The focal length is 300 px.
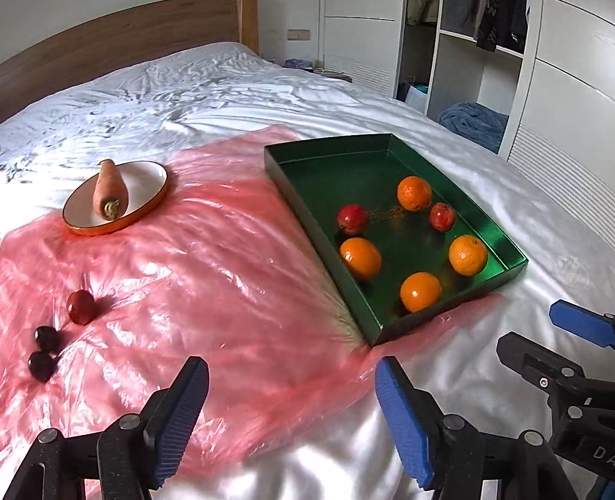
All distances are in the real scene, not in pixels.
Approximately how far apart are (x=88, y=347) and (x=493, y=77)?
2.035 m

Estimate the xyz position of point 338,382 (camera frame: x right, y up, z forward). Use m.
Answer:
(0.023, -0.092, 0.196)

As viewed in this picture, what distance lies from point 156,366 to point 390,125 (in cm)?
60.3

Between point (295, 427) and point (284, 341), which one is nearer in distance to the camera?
point (295, 427)

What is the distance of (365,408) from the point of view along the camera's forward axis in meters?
0.186

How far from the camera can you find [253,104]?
0.693 meters

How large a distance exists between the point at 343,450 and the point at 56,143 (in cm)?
101.4

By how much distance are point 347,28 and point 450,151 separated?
1555mm

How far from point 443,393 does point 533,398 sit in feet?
0.308

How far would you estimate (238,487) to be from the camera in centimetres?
13.9

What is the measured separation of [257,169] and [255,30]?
1.608 meters

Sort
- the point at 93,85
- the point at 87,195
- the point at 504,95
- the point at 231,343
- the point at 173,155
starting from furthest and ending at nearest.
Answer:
the point at 504,95, the point at 93,85, the point at 173,155, the point at 87,195, the point at 231,343

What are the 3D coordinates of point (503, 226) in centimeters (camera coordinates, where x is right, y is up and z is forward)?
(26.6, 3.9, 34.6)

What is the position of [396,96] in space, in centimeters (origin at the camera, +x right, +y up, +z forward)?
(49.3, 85.4, 146.1)

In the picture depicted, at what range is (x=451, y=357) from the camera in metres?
0.214

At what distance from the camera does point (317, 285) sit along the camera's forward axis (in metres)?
0.267

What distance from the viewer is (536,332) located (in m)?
0.227

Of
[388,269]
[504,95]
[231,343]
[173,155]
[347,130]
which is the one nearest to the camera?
[231,343]

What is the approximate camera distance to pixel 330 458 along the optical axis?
15.7 centimetres

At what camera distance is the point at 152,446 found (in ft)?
0.189

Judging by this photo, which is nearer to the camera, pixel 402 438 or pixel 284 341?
pixel 402 438

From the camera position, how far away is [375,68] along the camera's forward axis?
58.07 inches

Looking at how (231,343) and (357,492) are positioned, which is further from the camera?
(231,343)
